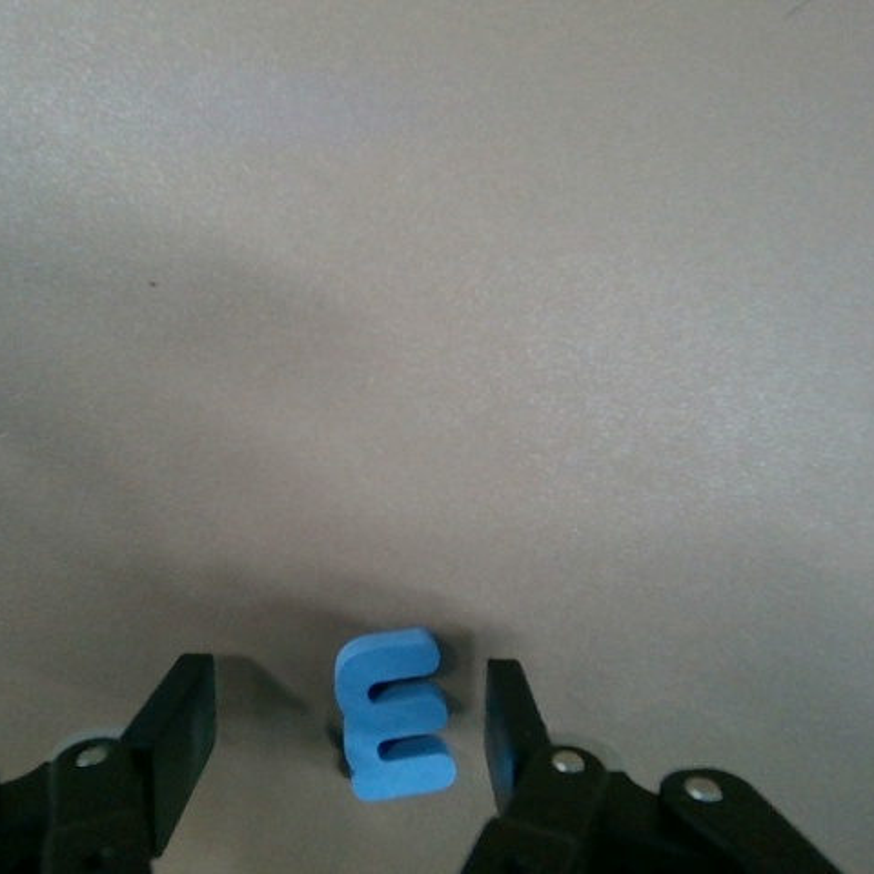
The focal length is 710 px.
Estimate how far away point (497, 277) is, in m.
0.154
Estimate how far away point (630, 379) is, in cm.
15.8
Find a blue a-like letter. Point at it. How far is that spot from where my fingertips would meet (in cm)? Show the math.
Where the fingertips would meet: at (349, 711), depth ≈ 16.4 cm
Blue a-like letter: at (394, 711), depth ≈ 15.6 cm
Forward = object depth - fingertip depth = 15.6 - 16.4 = -0.8 cm
Right of the fingertips ≈ 1.1 cm
Down from the fingertips ≈ -0.3 cm
Straight-line distance = √(forward² + right² + down²) = √((-0.8)² + 1.1² + (-0.3)²) = 1.4 cm
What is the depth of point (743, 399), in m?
0.160
